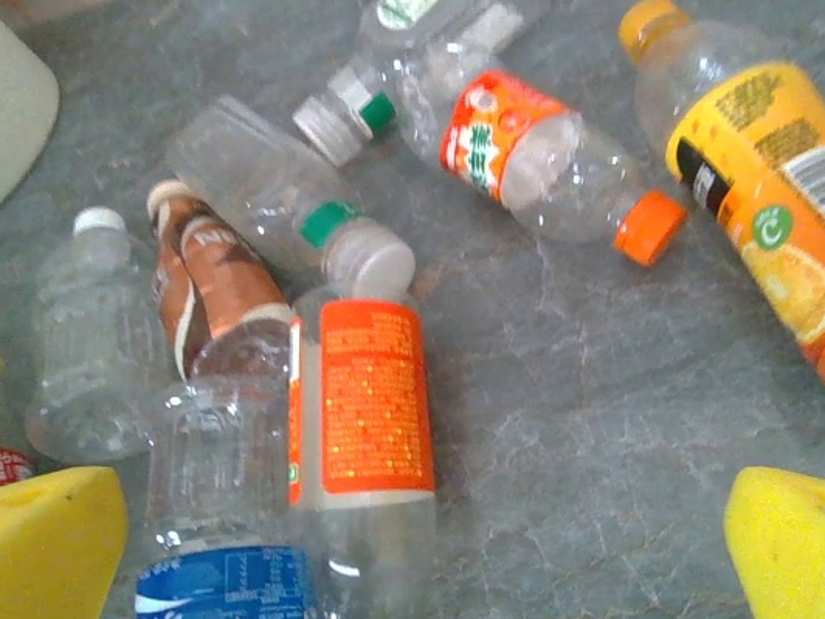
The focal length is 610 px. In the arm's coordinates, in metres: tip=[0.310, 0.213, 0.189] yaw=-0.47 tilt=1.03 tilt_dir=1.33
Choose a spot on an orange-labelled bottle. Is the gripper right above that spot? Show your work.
Orange-labelled bottle: at (363, 413)
Going straight down, the gripper lands at: (583, 572)
Gap right in the image ~ -0.067 m
Gap up in the image ~ 0.052 m
Image right, in the arm's axes = (cos(yaw), sin(yaw)) = (cos(-0.47), sin(-0.47)) = (0.892, -0.453)
Image up, in the arm's axes = (-sin(yaw), cos(yaw)) = (0.453, 0.892)
Move = gap right * image right + gap up * image up = -0.067 * (0.892, -0.453) + 0.052 * (0.453, 0.892) = (-0.036, 0.077) m
New position = tip + move = (0.310, 0.213) + (-0.036, 0.077) = (0.274, 0.290) m
Length of the move = sqrt((-0.036)**2 + 0.077**2) = 0.085 m
Lined up (within 0.02 m)? 0.085 >= 0.02, so no
